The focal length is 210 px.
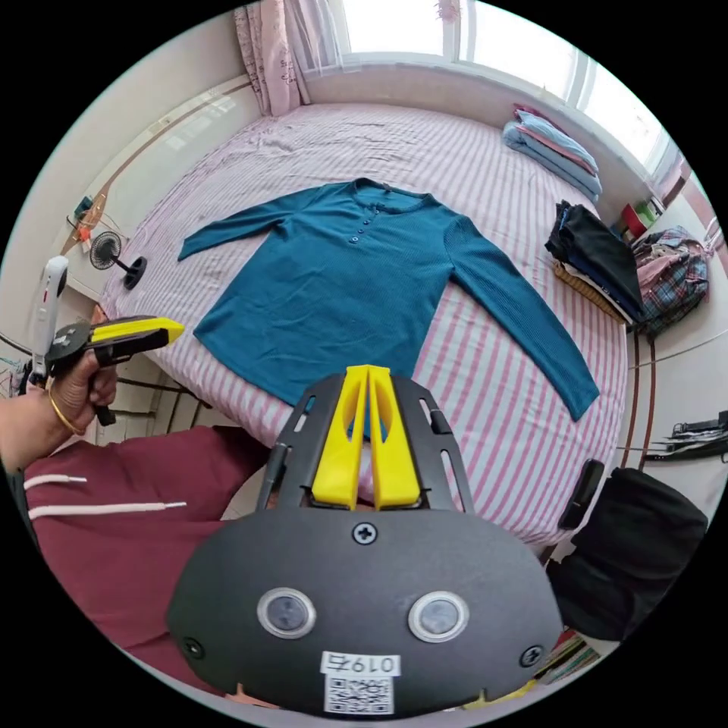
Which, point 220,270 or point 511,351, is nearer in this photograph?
point 511,351

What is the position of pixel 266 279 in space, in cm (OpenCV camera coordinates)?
(-25.4, -22.9, 47.6)

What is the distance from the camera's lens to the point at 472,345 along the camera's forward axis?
399 mm

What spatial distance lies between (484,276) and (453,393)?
0.283m

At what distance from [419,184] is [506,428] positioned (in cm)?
73.5

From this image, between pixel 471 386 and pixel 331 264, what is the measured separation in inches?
15.93

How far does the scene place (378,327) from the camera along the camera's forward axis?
0.418 metres

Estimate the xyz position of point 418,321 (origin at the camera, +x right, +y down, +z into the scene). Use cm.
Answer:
(10.3, -9.8, 41.1)

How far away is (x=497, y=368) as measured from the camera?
0.384 meters

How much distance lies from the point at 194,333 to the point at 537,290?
2.972 feet

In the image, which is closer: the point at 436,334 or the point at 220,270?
the point at 436,334

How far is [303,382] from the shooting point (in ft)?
1.301

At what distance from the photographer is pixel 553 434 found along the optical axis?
1.107ft

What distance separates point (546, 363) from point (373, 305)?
40.2 cm

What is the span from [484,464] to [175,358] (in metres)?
0.815

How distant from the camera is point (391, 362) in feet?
1.311

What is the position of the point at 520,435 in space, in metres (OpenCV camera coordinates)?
(0.309, 0.131, 0.350)

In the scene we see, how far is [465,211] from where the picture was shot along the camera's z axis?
1.577 feet

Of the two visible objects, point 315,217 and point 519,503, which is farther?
point 315,217

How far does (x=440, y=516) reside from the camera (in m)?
0.046

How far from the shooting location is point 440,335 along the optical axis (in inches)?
16.18
